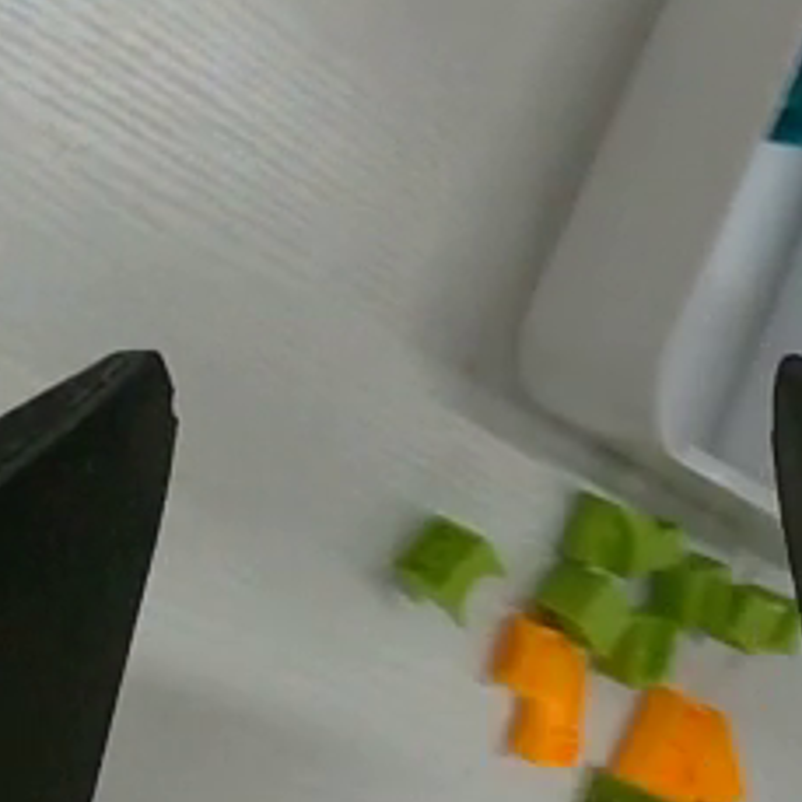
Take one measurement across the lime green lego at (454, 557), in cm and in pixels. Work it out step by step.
Real size ~ 1.8 cm
Edge pixels: (417, 597), (477, 533)
Apparent size = sqrt((477 - 417)**2 + (597 - 533)**2) = 88 px
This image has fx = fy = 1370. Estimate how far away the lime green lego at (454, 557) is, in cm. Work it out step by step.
Distance = focal length * real size / apparent size = 1370 * 1.8 / 88 = 28.0 cm
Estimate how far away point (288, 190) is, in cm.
25.7
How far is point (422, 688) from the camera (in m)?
0.305
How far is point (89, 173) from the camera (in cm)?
22.8
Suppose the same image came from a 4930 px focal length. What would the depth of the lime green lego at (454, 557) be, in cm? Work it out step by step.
Distance = focal length * real size / apparent size = 4930 * 1.8 / 88 = 100.8 cm
